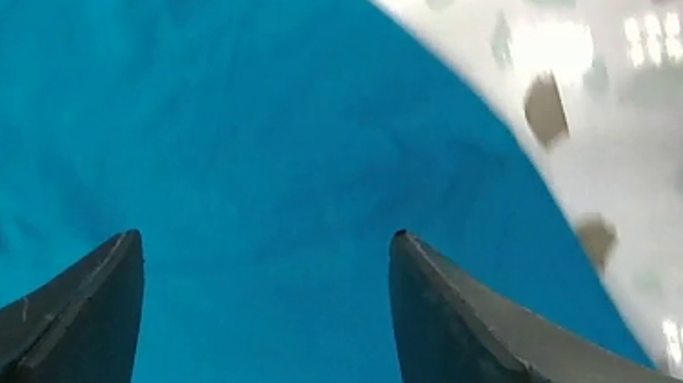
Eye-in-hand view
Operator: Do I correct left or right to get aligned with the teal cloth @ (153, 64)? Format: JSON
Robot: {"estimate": "left"}
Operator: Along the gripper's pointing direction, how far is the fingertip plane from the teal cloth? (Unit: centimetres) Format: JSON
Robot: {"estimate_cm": 9.7}
